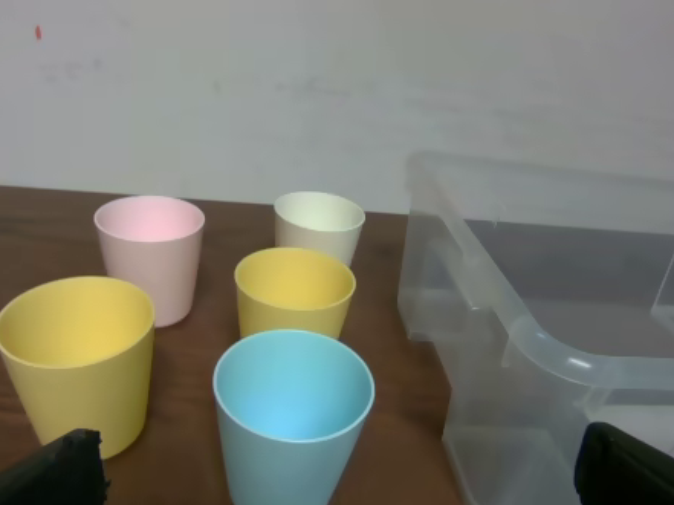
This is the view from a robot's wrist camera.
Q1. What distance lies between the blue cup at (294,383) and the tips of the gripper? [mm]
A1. 184

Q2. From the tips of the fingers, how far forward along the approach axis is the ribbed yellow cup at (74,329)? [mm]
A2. 176

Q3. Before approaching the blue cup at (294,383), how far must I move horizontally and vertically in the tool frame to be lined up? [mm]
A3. left 20 / down 103

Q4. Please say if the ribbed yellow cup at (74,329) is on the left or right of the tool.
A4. left

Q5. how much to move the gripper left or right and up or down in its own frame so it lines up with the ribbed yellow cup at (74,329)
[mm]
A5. left 151 / down 84

